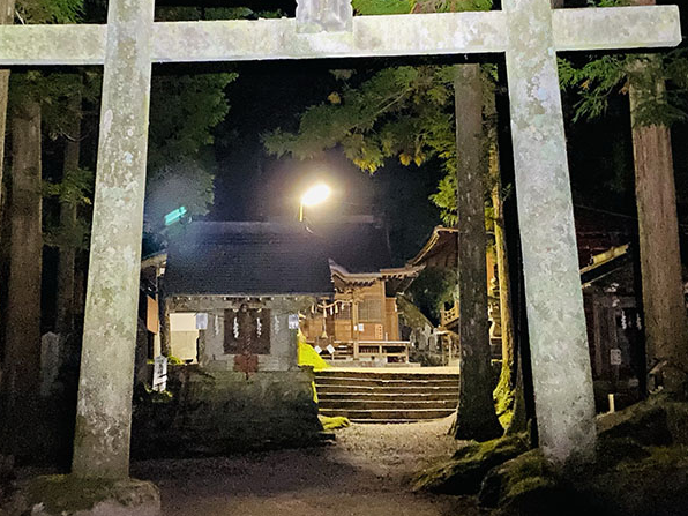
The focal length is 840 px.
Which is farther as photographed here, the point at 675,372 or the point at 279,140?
the point at 279,140

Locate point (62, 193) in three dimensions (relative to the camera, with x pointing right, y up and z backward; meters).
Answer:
(-5.40, 1.24, -15.55)

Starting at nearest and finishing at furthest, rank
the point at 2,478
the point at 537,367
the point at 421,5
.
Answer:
1. the point at 537,367
2. the point at 2,478
3. the point at 421,5

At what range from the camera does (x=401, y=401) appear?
23.6 meters

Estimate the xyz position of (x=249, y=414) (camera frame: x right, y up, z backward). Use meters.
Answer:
(-2.04, -3.35, -18.05)

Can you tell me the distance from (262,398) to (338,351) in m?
18.2

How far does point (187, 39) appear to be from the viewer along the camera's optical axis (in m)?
7.84

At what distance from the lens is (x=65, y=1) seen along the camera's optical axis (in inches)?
398

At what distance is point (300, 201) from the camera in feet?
154

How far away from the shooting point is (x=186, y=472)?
1376cm

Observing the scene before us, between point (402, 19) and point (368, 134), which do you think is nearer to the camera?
point (402, 19)

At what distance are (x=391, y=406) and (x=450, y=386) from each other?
6.75 feet

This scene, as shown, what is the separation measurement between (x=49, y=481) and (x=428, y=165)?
34.9m

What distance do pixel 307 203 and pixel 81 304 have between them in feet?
83.8

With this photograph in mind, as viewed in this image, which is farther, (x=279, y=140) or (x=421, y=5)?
(x=279, y=140)

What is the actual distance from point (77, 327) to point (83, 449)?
12338mm

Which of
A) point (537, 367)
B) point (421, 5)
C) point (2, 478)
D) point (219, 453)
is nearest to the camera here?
point (537, 367)

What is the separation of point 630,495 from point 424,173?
39.0 metres

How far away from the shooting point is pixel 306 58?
7.87 meters

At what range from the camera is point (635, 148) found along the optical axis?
10.5 metres

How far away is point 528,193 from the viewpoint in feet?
24.7

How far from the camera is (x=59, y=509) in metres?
6.88

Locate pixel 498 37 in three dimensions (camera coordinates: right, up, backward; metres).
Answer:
(1.40, 2.03, -7.81)
